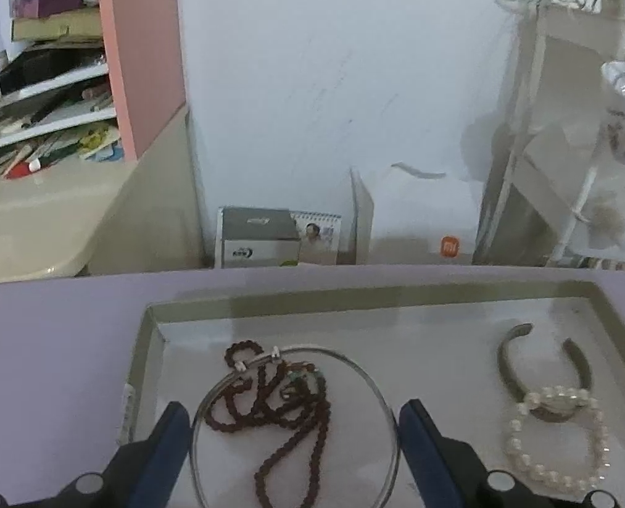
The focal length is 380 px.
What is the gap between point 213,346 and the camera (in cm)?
19.3

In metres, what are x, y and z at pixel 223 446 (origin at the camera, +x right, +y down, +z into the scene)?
(-0.040, 0.086, 0.152)

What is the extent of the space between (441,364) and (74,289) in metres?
0.242

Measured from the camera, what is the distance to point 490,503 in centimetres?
5.8

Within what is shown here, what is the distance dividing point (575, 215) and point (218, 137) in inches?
23.34

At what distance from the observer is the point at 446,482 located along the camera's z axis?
0.068 meters

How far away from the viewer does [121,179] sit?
37.3cm

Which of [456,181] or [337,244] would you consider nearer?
[456,181]

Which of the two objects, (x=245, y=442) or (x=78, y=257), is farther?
(x=78, y=257)

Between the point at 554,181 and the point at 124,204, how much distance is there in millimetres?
580

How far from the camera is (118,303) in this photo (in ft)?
0.713

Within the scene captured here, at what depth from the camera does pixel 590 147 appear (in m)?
0.403

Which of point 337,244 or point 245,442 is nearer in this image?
point 245,442

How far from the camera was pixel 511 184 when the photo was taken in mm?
631

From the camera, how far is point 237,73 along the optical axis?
58.1 centimetres

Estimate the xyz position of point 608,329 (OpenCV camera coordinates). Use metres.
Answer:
(0.208, 0.042, 0.203)

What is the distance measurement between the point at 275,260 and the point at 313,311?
252 millimetres

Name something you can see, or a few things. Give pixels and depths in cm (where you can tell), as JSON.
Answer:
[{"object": "silver hoop", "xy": [384, 405]}, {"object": "pearl bracelet", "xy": [557, 436]}, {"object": "dark bead string", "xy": [297, 441]}, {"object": "grey cuff", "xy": [514, 381], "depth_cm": 17.9}]
